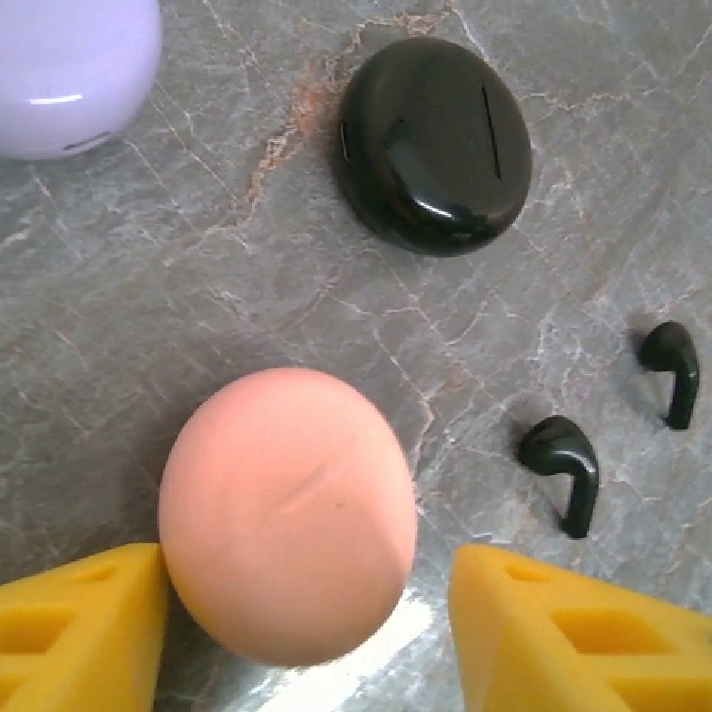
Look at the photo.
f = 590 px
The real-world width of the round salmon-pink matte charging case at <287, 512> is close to 1.8 inches.
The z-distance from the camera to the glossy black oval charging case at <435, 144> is 4.8 inches.
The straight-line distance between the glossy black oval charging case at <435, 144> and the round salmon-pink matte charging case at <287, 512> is 3.2 inches.
